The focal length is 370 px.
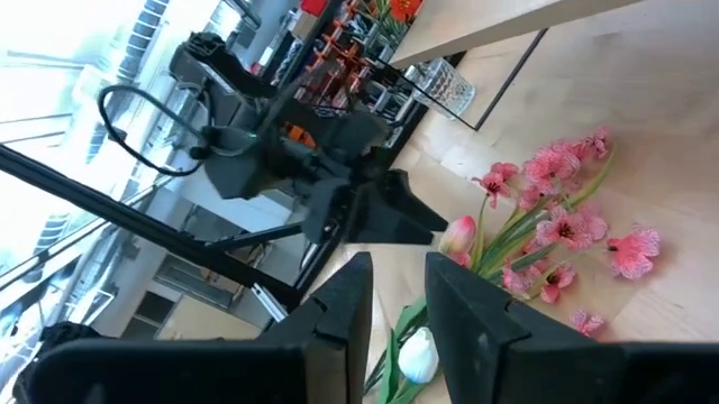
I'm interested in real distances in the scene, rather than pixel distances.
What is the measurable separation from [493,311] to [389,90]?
2448 millimetres

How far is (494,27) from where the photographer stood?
0.639ft

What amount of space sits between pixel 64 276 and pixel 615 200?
489.0 cm

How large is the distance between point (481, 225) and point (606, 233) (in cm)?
13.7

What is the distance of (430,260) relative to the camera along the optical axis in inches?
3.89

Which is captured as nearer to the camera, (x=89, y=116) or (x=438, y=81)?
(x=438, y=81)

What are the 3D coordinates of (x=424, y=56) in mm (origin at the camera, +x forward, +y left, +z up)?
(320, -55, 131)

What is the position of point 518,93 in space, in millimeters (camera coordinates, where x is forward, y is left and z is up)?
(447, -194, 137)

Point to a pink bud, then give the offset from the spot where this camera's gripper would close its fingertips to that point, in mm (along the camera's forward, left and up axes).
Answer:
[457,237], offset (260, -87, -15)

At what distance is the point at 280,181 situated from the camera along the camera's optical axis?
0.359 m

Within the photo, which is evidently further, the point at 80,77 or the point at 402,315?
the point at 80,77

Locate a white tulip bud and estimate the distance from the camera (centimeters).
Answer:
(418,358), 29.7 centimeters

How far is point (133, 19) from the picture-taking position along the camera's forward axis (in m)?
3.364

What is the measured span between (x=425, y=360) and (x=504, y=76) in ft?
1.312

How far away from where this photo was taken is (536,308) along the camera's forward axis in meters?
0.265

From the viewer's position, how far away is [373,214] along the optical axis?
13.37 inches

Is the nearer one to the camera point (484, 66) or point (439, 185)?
point (439, 185)

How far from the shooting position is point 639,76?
29.3cm

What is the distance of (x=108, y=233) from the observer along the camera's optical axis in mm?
3968
